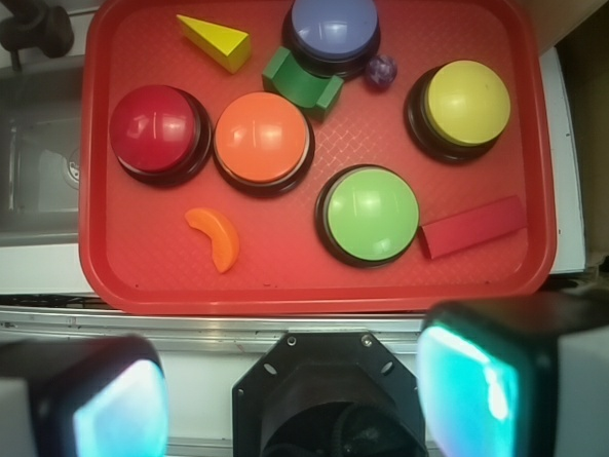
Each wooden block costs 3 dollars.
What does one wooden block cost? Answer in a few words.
3 dollars
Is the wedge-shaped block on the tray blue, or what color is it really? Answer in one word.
Yellow
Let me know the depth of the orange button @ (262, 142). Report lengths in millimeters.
257 mm
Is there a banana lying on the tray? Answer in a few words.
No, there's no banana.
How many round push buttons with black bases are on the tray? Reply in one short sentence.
There are five round push buttons.
